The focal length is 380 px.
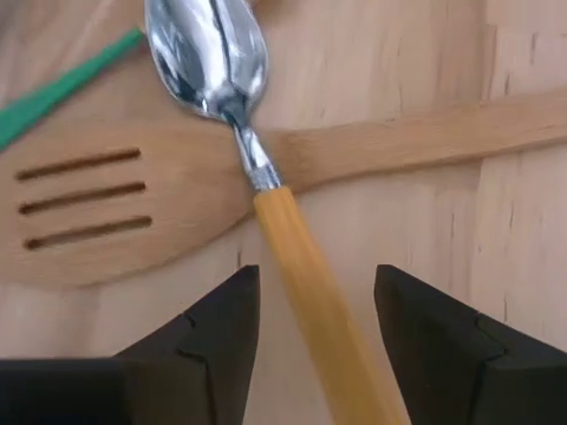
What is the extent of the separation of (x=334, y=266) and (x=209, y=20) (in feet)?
0.322

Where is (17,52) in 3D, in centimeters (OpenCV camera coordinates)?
(-10.4, -6.2, 14.9)

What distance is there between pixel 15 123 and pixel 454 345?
16.2 centimetres

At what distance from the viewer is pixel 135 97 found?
0.487 ft

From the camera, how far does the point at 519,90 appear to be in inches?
6.16

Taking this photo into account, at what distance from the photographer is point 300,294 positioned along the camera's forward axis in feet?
0.374

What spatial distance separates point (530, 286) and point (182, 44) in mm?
158

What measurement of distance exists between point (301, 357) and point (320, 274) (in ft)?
0.131

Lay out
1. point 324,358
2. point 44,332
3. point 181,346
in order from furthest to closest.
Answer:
point 44,332, point 324,358, point 181,346

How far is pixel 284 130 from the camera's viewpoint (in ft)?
0.487

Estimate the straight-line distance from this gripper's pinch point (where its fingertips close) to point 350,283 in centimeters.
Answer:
3.6

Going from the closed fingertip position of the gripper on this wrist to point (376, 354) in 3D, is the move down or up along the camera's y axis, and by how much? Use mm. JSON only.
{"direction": "down", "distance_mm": 32}

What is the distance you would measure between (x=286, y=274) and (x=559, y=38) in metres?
0.156

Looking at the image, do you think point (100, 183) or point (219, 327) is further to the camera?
point (100, 183)

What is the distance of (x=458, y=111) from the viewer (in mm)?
148

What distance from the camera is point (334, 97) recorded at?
0.500ft

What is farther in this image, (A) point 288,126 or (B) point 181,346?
(A) point 288,126

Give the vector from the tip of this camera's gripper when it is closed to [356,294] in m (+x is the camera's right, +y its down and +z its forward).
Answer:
(0.015, 0.011, 0.032)

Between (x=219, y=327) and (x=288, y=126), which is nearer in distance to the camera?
(x=219, y=327)

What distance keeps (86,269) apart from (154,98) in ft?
0.226

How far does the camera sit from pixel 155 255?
136 mm

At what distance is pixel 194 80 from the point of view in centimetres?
13.7

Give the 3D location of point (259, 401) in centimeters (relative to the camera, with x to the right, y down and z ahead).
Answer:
(-0.9, 6.7, 13.4)

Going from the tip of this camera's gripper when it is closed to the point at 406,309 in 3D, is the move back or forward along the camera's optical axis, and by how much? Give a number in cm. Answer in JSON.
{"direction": "back", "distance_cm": 2.5}

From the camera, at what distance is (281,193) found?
5.00 inches

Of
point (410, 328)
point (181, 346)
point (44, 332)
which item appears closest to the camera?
point (181, 346)

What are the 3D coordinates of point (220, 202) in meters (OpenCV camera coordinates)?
(-0.023, -0.004, 0.140)
